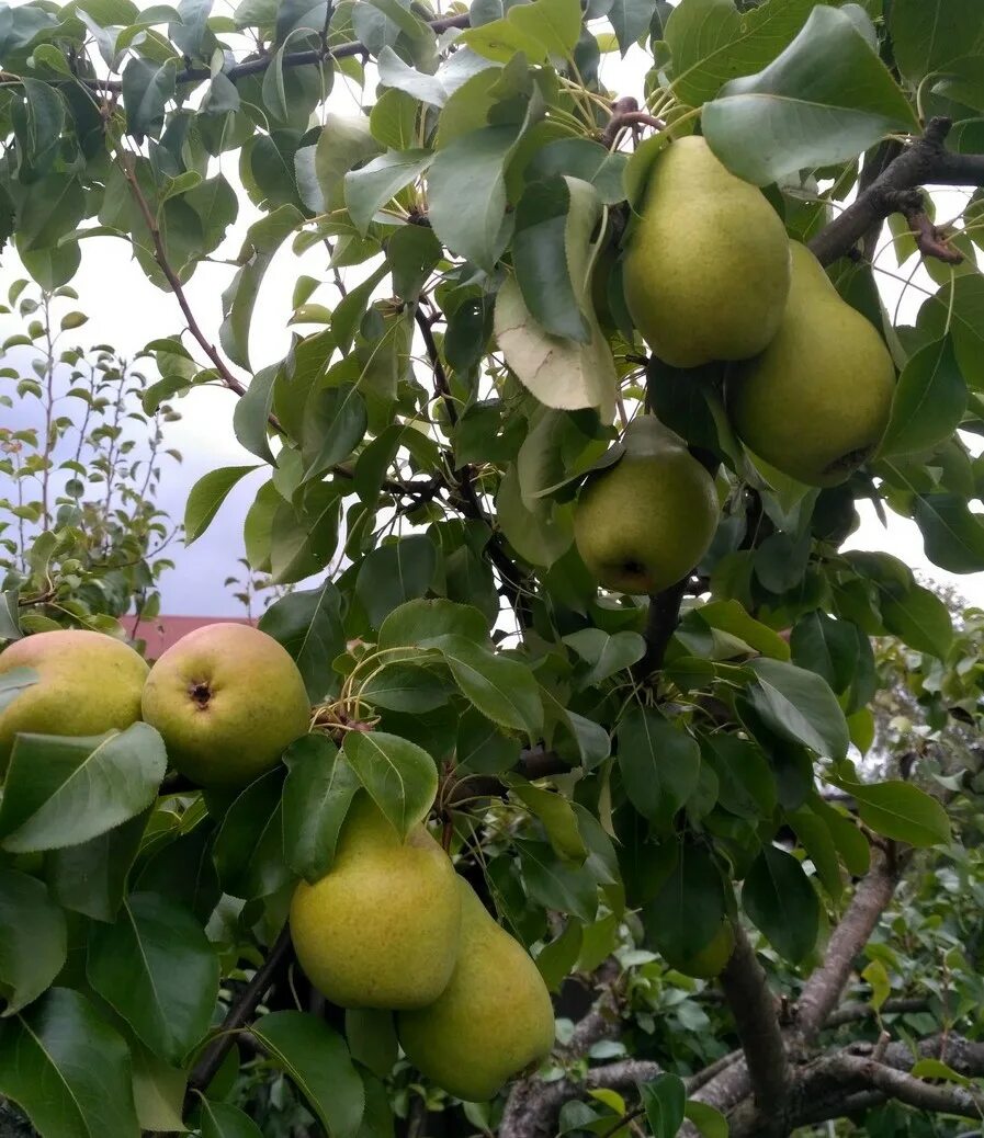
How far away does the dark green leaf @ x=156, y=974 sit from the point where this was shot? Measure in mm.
It's 637 mm away.
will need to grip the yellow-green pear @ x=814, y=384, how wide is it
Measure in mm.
My estimate is 65 mm.
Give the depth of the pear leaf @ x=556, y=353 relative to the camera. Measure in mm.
Roughly 629 mm from the viewpoint.
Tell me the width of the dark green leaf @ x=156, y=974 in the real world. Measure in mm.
Best guess: 47 mm.
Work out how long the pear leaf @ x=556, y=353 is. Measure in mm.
My estimate is 89 mm.
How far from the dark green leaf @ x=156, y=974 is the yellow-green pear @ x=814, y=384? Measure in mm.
My estimate is 348 mm.
